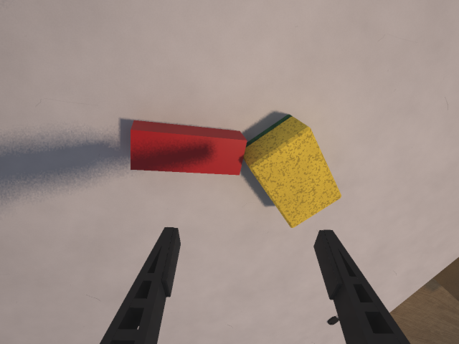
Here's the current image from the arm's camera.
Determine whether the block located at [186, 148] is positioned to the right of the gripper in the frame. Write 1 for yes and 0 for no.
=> 0
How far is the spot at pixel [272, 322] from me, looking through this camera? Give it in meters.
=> 0.389
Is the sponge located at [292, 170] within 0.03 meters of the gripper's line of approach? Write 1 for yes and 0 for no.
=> 0
